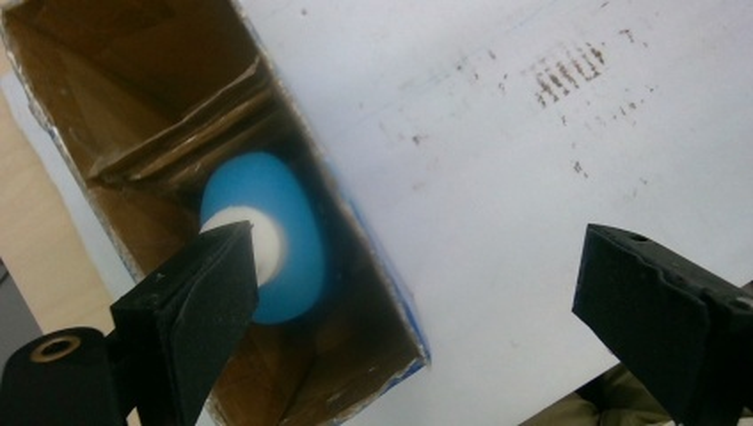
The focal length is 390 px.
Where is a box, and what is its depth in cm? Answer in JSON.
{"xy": [134, 98], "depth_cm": 26.9}
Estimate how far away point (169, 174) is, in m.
0.23
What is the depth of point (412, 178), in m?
0.34
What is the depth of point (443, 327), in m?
0.33
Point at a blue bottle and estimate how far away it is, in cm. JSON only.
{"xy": [297, 205], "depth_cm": 17.6}
